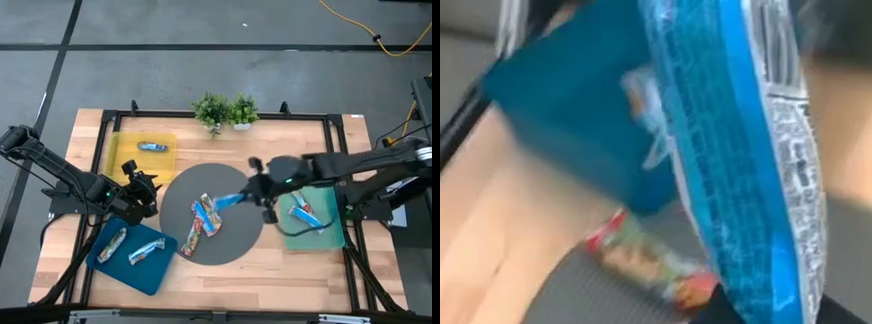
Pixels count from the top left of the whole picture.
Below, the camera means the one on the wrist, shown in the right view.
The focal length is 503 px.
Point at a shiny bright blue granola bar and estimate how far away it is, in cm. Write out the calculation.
Pixel: (739, 168)
Opposite edges: (696, 226), (824, 201)
Span in the image = √((824 - 696)² + (226 - 201)²) = 130 px
Actual span ≈ 2.5 cm
Distance = focal length · actual span / span in the image = 503 · 2.5 / 130 = 9.7 cm
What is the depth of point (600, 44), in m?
0.512
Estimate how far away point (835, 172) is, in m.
0.473
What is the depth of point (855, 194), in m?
0.458
